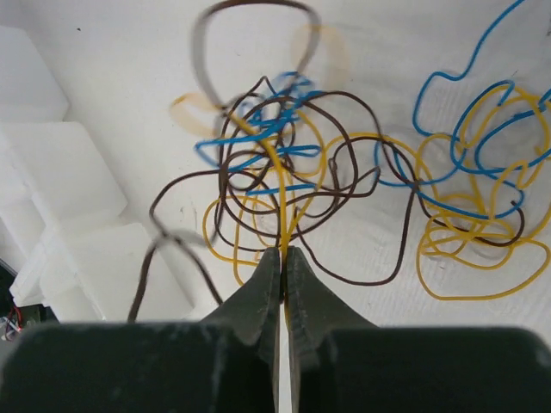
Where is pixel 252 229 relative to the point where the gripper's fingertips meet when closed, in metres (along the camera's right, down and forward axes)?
(-0.021, 0.000, 0.139)

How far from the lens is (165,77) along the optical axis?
30.1 cm

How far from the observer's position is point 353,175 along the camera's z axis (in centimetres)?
23.2

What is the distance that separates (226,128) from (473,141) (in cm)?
16.8

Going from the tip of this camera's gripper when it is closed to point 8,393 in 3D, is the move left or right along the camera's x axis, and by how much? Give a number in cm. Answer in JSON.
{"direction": "left", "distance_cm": 2.3}

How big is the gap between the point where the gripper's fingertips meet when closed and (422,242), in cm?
10.9

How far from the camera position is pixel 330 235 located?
251 mm

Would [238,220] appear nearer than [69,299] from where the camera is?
Yes

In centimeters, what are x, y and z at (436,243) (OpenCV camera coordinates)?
(9.5, 2.2, 21.4)

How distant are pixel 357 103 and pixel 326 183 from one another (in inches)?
2.15

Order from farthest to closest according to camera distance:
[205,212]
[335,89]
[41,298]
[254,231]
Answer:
1. [41,298]
2. [205,212]
3. [254,231]
4. [335,89]

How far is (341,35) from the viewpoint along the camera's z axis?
214 millimetres

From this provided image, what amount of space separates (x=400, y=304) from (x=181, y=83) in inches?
9.07

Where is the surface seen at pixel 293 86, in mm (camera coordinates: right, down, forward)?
(11, -78, 239)

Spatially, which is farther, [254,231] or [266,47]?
[254,231]

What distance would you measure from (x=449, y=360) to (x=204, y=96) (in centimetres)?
28.0

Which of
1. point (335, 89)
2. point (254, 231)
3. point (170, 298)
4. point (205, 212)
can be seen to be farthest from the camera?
point (170, 298)

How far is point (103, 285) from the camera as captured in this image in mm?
300

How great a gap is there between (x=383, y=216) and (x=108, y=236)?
0.790 ft

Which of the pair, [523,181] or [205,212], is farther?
[205,212]

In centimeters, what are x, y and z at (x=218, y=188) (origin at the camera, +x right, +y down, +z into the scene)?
(-4.6, -1.5, 29.8)

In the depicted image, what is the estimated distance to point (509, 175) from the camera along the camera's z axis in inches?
7.28

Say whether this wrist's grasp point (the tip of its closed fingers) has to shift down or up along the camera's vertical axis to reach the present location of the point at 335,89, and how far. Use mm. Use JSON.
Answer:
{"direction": "up", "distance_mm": 89}

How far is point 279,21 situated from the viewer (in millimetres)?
234

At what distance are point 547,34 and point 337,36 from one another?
0.10 metres

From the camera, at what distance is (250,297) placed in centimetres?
9.2

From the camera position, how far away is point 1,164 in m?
0.37
